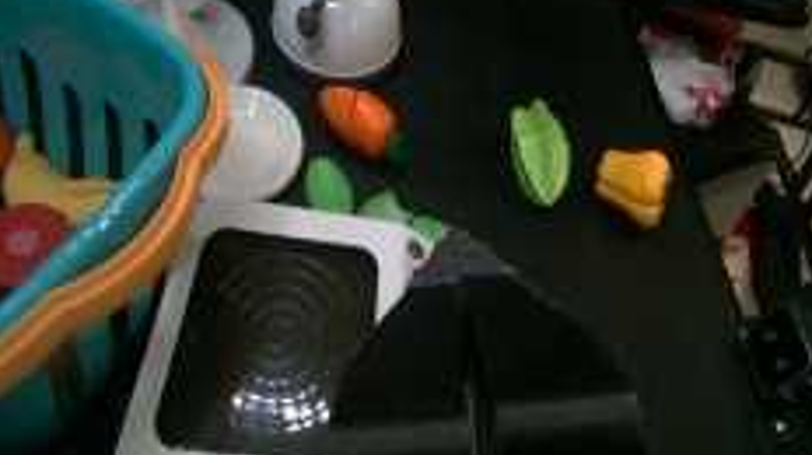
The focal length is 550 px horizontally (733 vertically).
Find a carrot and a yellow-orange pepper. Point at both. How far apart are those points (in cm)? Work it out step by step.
Carrot: pixel (362, 120), depth ~ 42.7 cm
Yellow-orange pepper: pixel (635, 187), depth ~ 43.4 cm
Gap in the image plane ~ 21.8 cm
Depth gap = 43.4 - 42.7 = 0.7 cm
Total distance = sqrt(gap in the image plane**2 + depth gap**2) = sqrt(21.8**2 + 0.7**2) = 21.8 cm
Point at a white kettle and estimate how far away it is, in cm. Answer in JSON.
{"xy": [337, 15], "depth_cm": 46.0}
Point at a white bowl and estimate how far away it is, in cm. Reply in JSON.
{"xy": [264, 141], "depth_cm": 42.2}
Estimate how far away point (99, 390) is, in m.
0.298
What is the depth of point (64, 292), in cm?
20.1
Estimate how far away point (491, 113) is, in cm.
49.8
